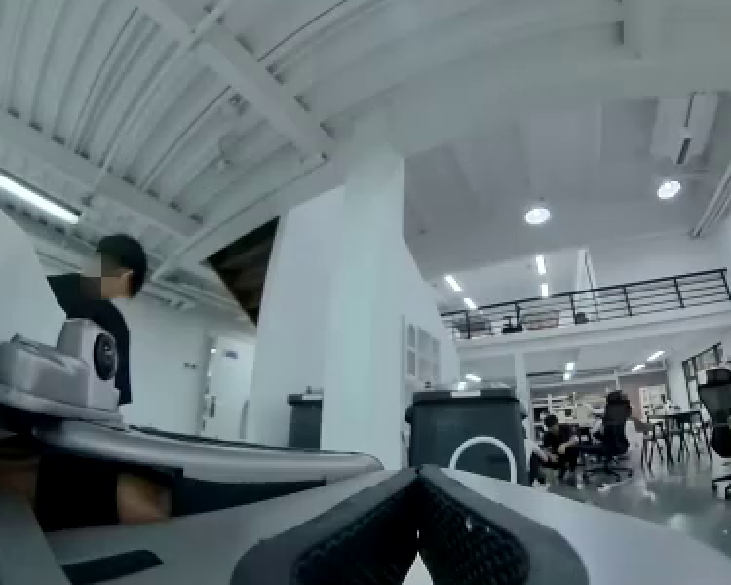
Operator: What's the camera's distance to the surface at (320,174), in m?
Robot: 1.847 m
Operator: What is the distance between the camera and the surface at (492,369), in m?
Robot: 5.734 m
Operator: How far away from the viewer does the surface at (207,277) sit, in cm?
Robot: 326.9 cm
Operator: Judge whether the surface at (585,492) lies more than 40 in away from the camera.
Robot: yes
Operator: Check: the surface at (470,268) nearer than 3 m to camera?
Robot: no
